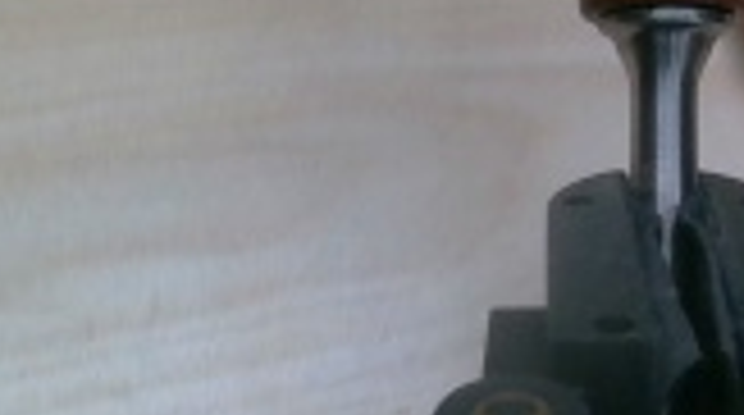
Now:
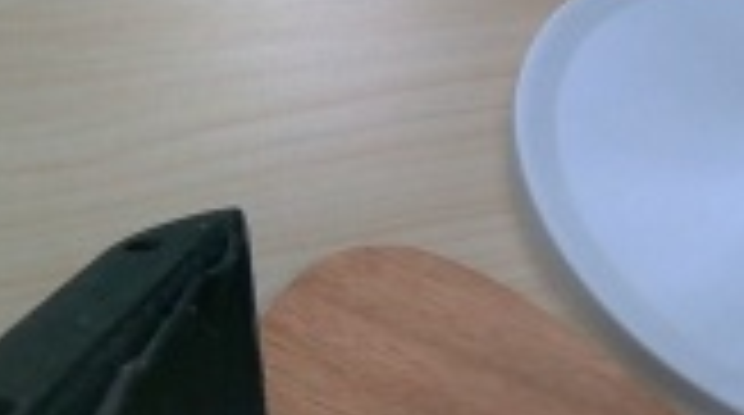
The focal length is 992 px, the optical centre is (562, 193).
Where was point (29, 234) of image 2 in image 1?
out of view
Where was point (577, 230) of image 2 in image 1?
out of view
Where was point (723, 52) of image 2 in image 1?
out of view
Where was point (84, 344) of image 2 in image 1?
on the gripper
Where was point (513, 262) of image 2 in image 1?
out of view
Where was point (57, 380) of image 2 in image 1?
on the gripper
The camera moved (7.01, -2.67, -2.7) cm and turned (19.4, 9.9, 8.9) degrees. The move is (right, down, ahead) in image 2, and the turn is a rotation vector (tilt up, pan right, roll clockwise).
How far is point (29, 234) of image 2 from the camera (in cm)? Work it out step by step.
Same point in image 1: out of view, so can't triangulate
Estimated depth ≈ 23.6 cm
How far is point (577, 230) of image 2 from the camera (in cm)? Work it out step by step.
Same point in image 1: out of view, so can't triangulate
Estimated depth ≈ 26.3 cm
